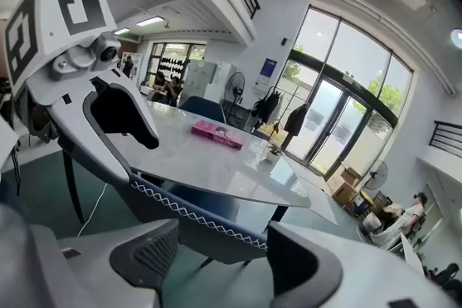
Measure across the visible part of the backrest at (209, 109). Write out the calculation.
Real size ≈ 33.9 cm
Endpoints: (185, 101), (223, 114)
Apparent size = √((223 - 185)² + (114 - 101)²) = 40 px
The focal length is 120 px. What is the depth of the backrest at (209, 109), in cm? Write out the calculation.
Distance = focal length · real size / apparent size = 120 · 33.9 / 40 = 101.7 cm
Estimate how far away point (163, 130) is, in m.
0.484
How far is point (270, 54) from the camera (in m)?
2.563
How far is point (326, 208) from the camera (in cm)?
188.7
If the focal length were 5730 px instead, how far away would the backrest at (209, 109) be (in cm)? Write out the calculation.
Distance = focal length · real size / apparent size = 5730 · 33.9 / 40 = 4856.2 cm
